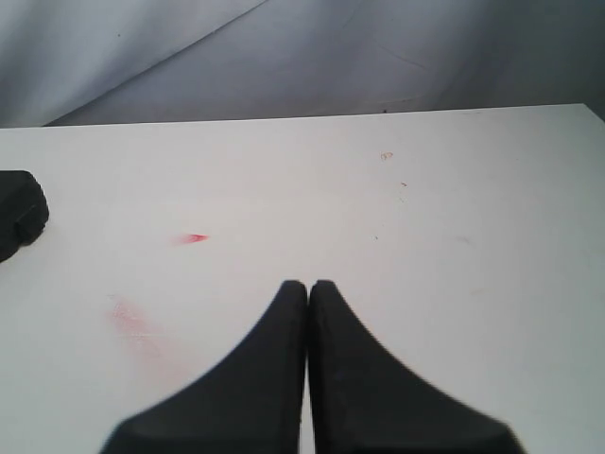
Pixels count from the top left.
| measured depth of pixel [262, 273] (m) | 0.411 |
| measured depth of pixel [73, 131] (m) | 0.702 |
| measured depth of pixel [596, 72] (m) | 0.901 |
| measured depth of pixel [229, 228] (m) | 0.470 |
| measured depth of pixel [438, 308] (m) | 0.364 |
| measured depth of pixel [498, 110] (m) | 0.656 |
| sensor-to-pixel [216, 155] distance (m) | 0.603 |
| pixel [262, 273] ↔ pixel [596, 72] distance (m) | 0.836 |
